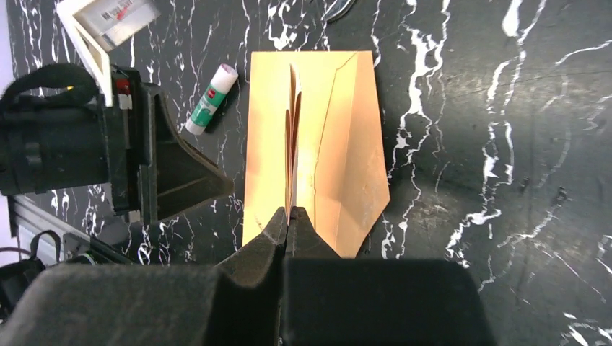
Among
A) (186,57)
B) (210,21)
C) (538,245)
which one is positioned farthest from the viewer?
(186,57)

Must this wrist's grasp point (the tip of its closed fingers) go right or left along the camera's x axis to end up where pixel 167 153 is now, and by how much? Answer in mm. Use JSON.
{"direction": "left", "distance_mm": 93}

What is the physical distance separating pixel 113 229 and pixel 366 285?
545 mm

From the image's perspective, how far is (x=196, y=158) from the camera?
0.801 ft

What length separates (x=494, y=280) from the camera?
23.5 centimetres

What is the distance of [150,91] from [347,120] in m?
0.15

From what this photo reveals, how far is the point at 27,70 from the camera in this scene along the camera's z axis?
21.02 inches

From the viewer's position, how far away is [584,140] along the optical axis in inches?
7.78

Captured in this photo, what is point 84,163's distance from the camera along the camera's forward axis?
0.20m

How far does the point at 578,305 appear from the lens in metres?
0.21

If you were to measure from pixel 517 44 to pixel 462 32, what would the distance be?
0.117 feet

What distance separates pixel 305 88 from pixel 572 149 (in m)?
0.20

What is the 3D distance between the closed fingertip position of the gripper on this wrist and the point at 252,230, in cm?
20.3

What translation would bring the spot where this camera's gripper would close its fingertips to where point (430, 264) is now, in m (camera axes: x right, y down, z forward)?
(0.021, -0.008, -0.116)

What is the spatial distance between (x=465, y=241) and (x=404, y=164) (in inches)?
2.95

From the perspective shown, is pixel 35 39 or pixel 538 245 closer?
pixel 538 245

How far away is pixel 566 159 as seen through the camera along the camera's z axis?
0.20 metres

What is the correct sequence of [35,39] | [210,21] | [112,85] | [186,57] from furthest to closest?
[35,39] → [186,57] → [210,21] → [112,85]

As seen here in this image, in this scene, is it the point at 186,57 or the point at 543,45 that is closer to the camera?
the point at 543,45

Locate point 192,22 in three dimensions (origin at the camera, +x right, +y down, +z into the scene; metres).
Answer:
(-0.125, -0.168, 0.339)

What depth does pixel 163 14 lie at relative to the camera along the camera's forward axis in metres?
0.36

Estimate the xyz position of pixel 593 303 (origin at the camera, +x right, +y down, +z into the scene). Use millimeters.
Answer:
(193, 86, 208)

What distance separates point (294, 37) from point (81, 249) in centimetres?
51.2

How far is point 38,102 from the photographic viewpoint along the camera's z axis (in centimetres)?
19.1

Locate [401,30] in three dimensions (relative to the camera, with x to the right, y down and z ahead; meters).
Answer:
(0.073, -0.112, 0.240)

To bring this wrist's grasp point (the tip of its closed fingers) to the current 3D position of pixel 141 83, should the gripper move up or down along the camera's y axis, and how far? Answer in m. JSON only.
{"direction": "up", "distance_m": 0.077}

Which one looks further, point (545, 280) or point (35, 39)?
point (35, 39)
